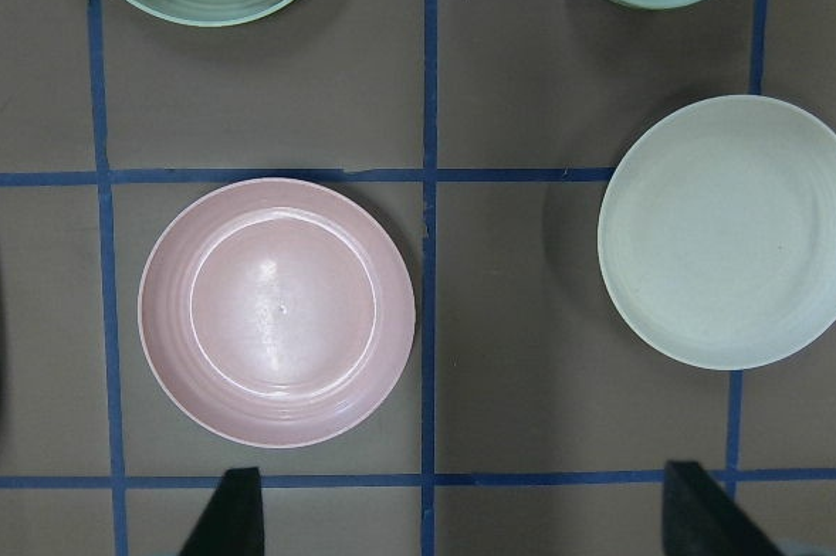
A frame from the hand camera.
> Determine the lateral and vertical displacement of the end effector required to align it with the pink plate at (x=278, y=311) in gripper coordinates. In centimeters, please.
Move the gripper 11.2 cm left and 3.2 cm down.
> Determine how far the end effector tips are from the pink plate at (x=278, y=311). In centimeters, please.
35.6 cm in a straight line.
